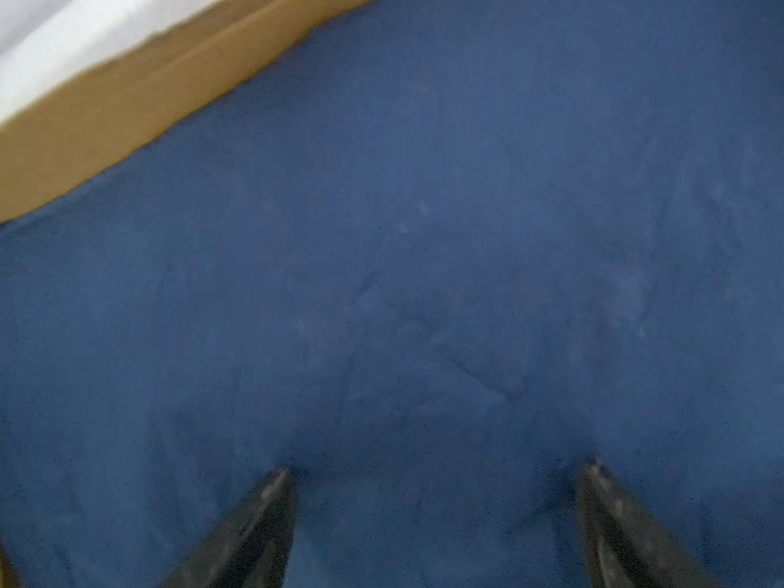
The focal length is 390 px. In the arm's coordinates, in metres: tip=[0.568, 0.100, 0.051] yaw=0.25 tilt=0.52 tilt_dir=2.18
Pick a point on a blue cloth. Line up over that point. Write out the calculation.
Blue cloth: pixel (483, 231)
Going straight down, the gripper lands at: (426, 487)
Error right in the image ≈ 0.014 m
Error up in the image ≈ 0.056 m
Image right, in the arm's axes = (cos(yaw), sin(yaw)) = (cos(0.25), sin(0.25)) = (0.969, 0.247)
Image up, in the arm's axes = (-sin(yaw), cos(yaw)) = (-0.247, 0.969)
Move = error right × image right + error up × image up = 0.014 × (0.969, 0.247) + 0.056 × (-0.247, 0.969) = (0.000, 0.058) m
Goal = tip + move = (0.568, 0.100) + (0.000, 0.058) = (0.568, 0.158) m
Distance to move = √(0.000² + 0.058²) = 0.058 m
Lined up to begin with (within 0.02 m)? 0.058 ≥ 0.02, so no
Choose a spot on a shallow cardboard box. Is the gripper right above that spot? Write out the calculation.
Shallow cardboard box: pixel (123, 112)
Going straight down, the gripper lands at: (426, 487)
Error right in the image ≈ -0.061 m
Error up in the image ≈ 0.081 m
Image right, in the arm's axes = (cos(yaw), sin(yaw)) = (cos(0.25), sin(0.25)) = (0.969, 0.247)
Image up, in the arm's axes = (-sin(yaw), cos(yaw)) = (-0.247, 0.969)
Move = error right × image right + error up × image up = -0.061 × (0.969, 0.247) + 0.081 × (-0.247, 0.969) = (-0.079, 0.063) m
Goal = tip + move = (0.568, 0.100) + (-0.079, 0.063) = (0.489, 0.163) m
Distance to move = √((-0.079)² + 0.063²) = 0.101 m
Lined up (within 0.02 m)? 0.101 ≥ 0.02, so no
